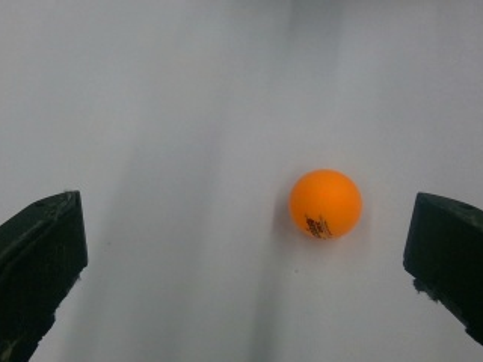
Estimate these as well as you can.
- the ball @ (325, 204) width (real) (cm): 3.9
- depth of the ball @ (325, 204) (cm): 17.4
